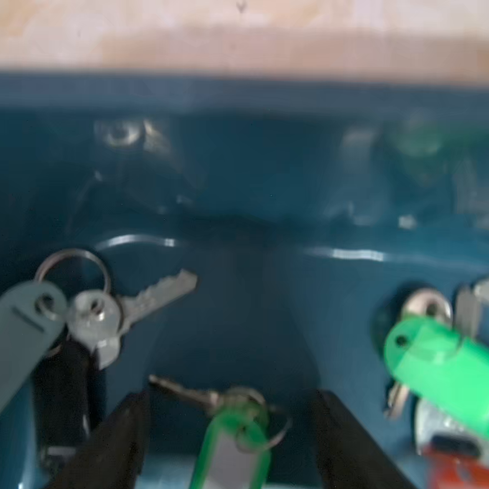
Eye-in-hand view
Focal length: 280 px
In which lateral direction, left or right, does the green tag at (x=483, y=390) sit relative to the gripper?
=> Right.
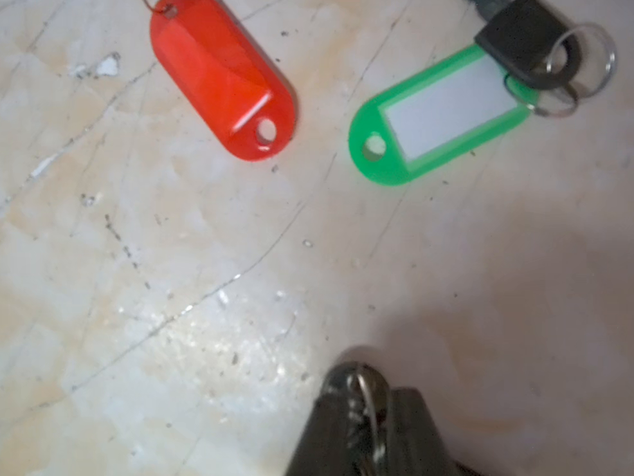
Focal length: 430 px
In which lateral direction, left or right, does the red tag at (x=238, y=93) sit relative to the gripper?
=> Left.
